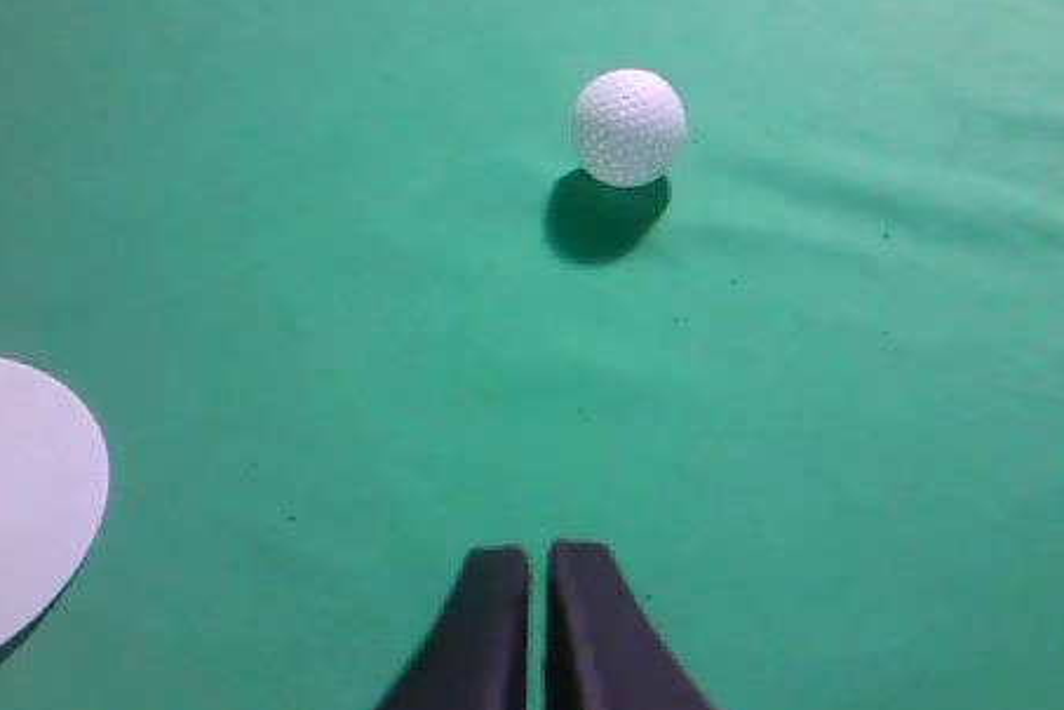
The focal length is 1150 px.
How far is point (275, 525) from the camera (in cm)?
33.3
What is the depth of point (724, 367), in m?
0.35
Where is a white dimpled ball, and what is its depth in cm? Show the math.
Location: (628, 111)
Endpoints: (630, 69), (630, 186)
Size in pixels = 186 - 69 = 117 px
Actual size ≈ 3.8 cm
Depth = focal length * actual size / size in pixels = 1150 * 3.8 / 117 = 37.4 cm
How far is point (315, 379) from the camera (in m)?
0.36
